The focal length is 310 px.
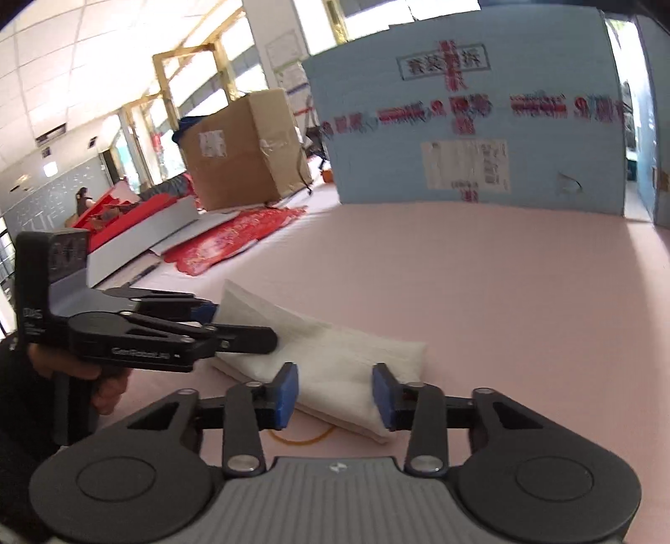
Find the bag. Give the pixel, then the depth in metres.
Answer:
(335, 347), 0.195 metres

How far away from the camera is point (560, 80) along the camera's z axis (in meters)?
0.226

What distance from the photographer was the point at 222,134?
694mm

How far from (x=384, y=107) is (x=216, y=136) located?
523mm

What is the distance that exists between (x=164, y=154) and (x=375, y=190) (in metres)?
4.506

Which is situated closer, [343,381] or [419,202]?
[343,381]

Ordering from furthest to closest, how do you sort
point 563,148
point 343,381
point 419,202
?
1. point 419,202
2. point 563,148
3. point 343,381

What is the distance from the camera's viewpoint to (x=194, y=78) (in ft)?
9.887

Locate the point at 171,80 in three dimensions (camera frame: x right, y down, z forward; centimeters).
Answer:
(-214.3, -283.3, 291.9)

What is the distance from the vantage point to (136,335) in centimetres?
14.4

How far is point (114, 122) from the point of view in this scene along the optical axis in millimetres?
3716

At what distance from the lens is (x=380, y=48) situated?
338 millimetres

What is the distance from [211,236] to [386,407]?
1.939ft

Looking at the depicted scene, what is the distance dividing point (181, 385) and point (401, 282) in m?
0.213

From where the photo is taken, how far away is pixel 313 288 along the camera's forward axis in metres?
0.312

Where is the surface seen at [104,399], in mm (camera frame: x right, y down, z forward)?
(-168, 74, 174)

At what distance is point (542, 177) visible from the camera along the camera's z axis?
0.316 m

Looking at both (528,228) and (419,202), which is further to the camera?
(419,202)

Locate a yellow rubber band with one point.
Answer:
[300,440]
